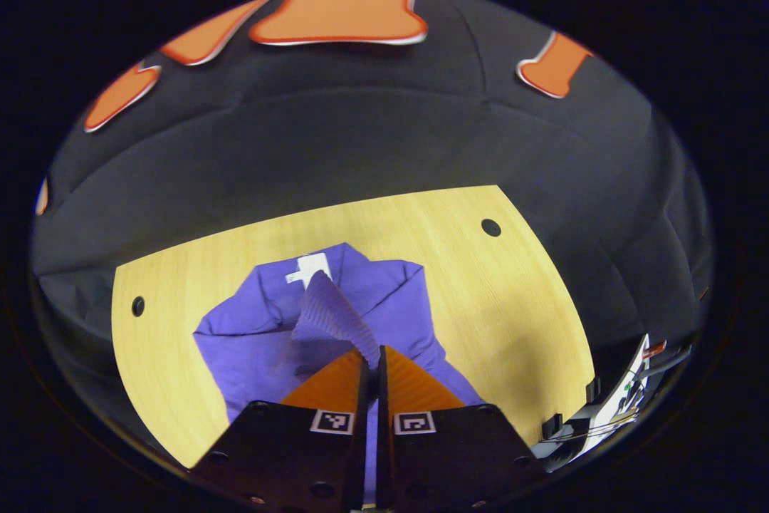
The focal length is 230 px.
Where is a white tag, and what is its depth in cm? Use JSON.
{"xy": [312, 262], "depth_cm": 41.5}
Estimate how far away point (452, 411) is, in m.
0.063
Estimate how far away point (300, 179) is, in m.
0.358
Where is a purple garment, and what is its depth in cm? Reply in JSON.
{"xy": [265, 344], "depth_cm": 32.8}
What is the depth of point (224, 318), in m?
0.342
